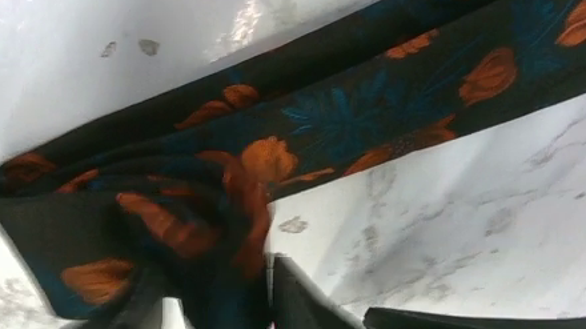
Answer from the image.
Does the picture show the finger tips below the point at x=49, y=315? no
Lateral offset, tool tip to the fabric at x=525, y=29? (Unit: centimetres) right 9.5
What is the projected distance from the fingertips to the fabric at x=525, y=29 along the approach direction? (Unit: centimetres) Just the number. 6.2
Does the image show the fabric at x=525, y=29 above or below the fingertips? above
